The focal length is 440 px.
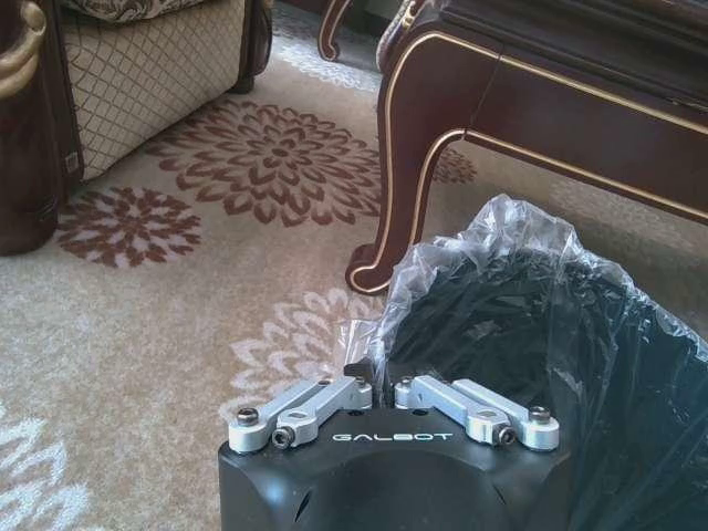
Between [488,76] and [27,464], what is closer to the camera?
[27,464]

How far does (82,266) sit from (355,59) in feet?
5.076

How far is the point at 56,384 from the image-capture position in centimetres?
48.2

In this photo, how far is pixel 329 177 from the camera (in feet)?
3.305

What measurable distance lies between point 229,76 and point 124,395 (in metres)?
0.856

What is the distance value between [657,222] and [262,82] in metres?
1.313

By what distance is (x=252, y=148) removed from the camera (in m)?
1.008

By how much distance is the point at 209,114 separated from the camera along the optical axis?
3.518 ft

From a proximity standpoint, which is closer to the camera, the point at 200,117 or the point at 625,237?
the point at 200,117

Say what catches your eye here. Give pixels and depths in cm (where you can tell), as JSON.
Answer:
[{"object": "shiny bag", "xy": [618, 366]}, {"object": "curved table leg", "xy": [403, 167], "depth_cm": 59.4}]

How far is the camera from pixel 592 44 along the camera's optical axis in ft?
1.518

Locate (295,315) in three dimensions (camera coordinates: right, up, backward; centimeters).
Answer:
(-9.1, -6.8, -66.0)

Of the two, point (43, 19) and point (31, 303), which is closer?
point (43, 19)

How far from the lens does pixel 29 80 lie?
49.1 centimetres

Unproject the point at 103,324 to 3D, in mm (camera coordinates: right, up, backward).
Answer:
(-325, -69, -556)

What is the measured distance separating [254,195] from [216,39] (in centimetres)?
37.2

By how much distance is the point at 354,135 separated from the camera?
122.9 cm

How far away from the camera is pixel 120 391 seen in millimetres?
497
